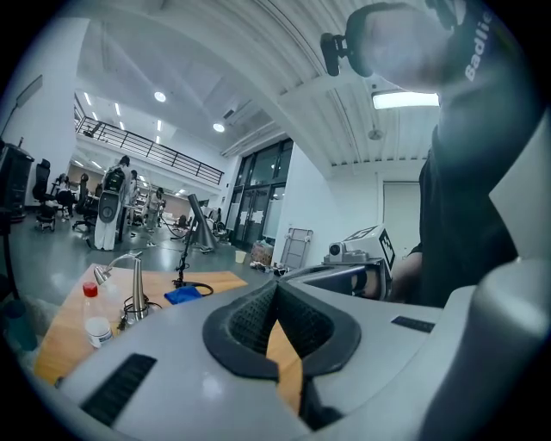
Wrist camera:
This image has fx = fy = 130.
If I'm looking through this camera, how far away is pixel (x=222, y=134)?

474.4 cm

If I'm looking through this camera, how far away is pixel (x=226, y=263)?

273.2 cm

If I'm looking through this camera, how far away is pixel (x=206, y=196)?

602.1 cm

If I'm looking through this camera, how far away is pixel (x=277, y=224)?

385.0 cm

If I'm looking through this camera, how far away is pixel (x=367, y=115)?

126.1 cm

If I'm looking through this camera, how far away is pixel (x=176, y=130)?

397.4 cm

